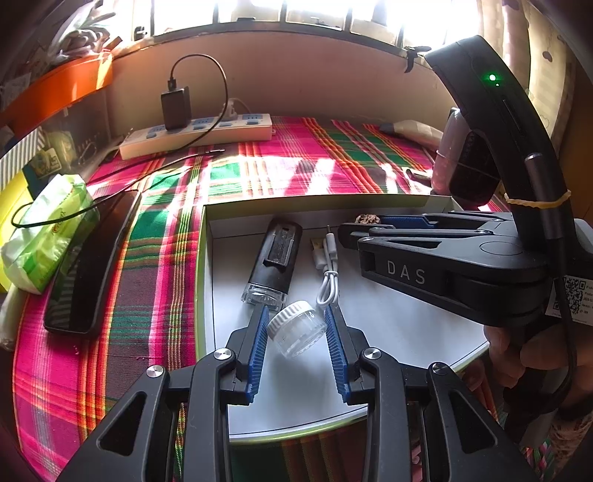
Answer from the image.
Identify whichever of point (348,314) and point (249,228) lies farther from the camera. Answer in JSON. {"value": "point (249,228)"}
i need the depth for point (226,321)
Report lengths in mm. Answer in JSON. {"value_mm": 131}
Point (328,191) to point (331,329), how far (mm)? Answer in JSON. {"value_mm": 167}
